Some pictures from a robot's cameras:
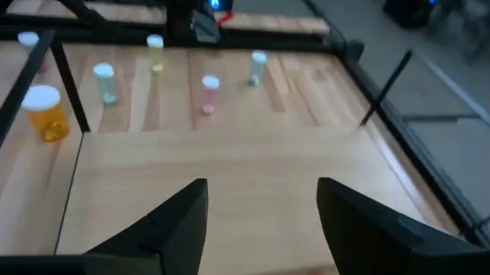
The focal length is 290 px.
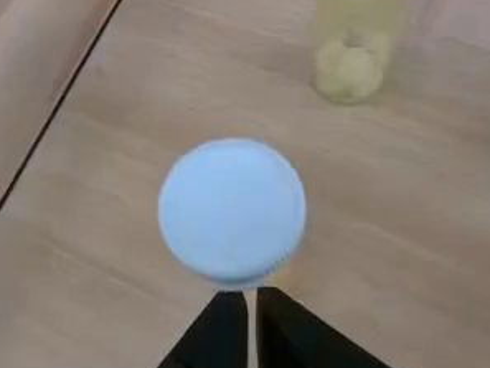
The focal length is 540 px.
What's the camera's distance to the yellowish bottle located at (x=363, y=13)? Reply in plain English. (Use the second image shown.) The yellowish bottle located at (x=363, y=13) is at a depth of 12.5 cm.
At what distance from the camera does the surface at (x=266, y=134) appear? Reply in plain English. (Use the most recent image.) The z-distance from the camera to the surface at (x=266, y=134) is 16.8 cm.
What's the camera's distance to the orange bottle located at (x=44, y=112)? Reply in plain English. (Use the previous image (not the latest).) The orange bottle located at (x=44, y=112) has a depth from the camera of 36.5 cm.
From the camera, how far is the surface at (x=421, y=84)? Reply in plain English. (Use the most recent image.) The range from the camera to the surface at (x=421, y=84) is 16.9 cm.
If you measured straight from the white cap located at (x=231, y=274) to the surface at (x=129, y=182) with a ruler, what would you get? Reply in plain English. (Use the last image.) The vector from the white cap located at (x=231, y=274) to the surface at (x=129, y=182) has a length of 8.3 cm.
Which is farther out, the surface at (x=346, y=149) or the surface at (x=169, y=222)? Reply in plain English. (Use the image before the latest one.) Between the surface at (x=346, y=149) and the surface at (x=169, y=222), the greater distance from the camera belongs to the surface at (x=346, y=149).
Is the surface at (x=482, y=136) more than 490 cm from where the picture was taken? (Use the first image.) no
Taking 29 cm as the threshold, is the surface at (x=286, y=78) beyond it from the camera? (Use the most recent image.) no
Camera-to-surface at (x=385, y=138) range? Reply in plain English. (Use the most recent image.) The distance from the camera to the surface at (x=385, y=138) is 16.5 cm.
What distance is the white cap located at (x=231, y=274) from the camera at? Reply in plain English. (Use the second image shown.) The white cap located at (x=231, y=274) appears at a camera distance of 9.3 cm.
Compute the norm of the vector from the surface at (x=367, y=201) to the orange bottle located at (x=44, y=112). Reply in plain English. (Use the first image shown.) distance from the surface at (x=367, y=201) to the orange bottle located at (x=44, y=112) is roughly 40.7 cm
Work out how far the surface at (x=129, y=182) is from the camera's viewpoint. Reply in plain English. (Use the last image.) Relative to the camera, the surface at (x=129, y=182) sits at a depth of 16.6 cm.
